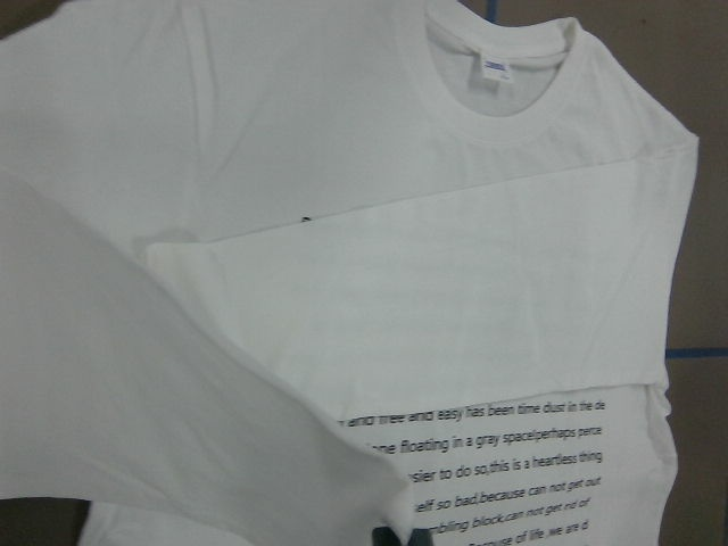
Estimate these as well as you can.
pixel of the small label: 493,71
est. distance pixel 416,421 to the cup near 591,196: can't see any cup
